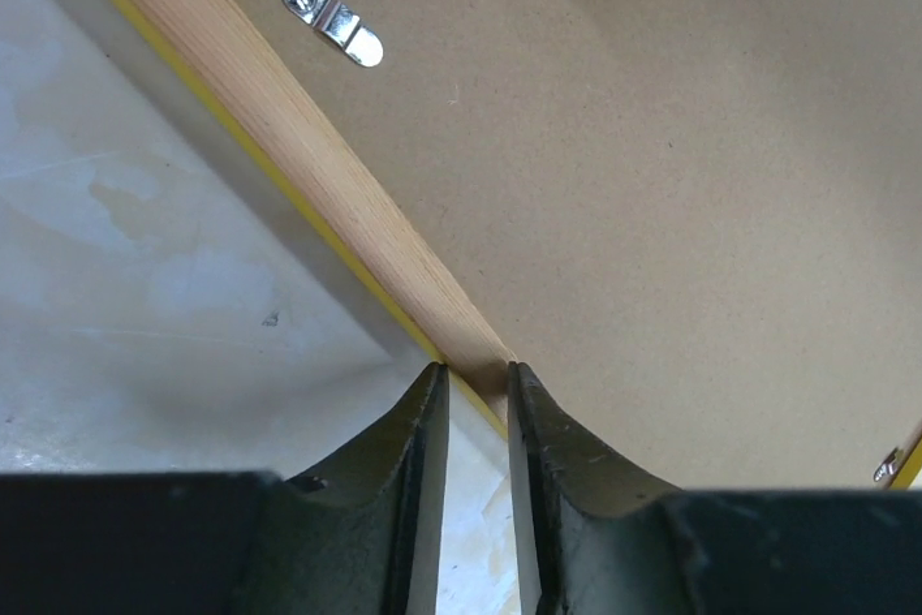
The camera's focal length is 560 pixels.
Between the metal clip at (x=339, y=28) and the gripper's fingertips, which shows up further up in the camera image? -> The metal clip at (x=339, y=28).
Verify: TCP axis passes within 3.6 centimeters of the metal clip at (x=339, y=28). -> No
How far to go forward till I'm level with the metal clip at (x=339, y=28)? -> Roughly 4 centimeters.
